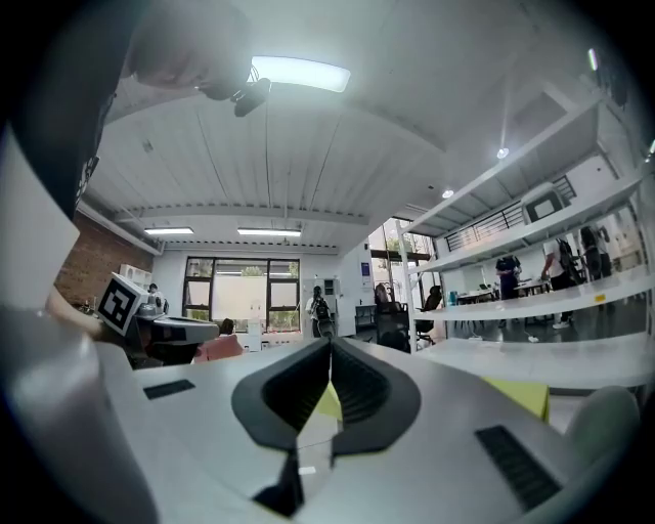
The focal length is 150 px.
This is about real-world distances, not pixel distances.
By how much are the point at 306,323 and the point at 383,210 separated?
3.157 meters

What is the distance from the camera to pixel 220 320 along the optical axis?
364.4cm

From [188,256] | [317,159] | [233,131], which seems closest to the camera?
[233,131]

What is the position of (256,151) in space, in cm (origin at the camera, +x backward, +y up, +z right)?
(-148.3, 130.4, -87.0)

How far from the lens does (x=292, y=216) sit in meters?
2.636

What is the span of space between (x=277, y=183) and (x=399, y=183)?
184.5 cm

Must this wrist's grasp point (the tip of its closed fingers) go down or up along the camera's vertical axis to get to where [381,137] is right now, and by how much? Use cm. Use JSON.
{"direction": "up", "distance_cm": 144.7}

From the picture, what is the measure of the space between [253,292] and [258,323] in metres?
0.988

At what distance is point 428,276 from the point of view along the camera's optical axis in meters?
5.860

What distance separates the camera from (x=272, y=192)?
7.307 ft

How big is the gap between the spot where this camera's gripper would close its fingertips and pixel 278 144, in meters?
2.003

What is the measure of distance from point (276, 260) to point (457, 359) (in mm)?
4558

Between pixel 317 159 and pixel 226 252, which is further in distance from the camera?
pixel 226 252

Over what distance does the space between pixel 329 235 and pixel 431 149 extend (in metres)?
2.943

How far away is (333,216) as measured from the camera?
2.888 meters

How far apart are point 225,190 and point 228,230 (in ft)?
5.024

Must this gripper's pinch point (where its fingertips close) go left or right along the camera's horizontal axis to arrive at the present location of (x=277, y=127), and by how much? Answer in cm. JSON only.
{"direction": "left", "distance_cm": 53.0}

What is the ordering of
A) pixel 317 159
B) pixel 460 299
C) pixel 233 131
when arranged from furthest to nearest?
pixel 460 299 > pixel 317 159 > pixel 233 131

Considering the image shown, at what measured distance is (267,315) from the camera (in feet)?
13.342

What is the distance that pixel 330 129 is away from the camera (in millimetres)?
1310

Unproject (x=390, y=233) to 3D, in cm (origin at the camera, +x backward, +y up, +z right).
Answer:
(-591.0, 116.7, 240.3)

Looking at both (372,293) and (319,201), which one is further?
(372,293)

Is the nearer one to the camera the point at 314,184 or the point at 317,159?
the point at 317,159

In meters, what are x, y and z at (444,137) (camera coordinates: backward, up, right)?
(-1.247, 1.455, 1.323)

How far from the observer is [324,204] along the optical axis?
2.636 m

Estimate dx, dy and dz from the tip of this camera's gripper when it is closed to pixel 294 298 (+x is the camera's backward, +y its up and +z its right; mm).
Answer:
(-4303, -990, -1059)

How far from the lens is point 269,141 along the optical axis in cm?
138.1
